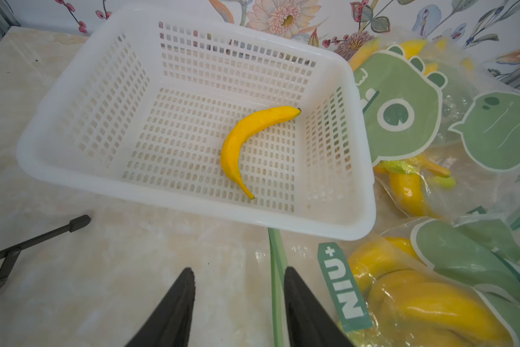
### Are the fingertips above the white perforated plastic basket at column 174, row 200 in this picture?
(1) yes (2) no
(2) no

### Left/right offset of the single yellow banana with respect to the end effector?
Left by 0.8 cm.

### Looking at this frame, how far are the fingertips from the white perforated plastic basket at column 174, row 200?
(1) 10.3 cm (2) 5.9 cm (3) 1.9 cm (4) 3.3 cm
(1) 10.3 cm

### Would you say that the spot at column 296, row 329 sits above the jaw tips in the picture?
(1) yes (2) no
(2) no

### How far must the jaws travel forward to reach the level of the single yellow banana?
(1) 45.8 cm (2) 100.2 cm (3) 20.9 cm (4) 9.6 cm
(3) 20.9 cm

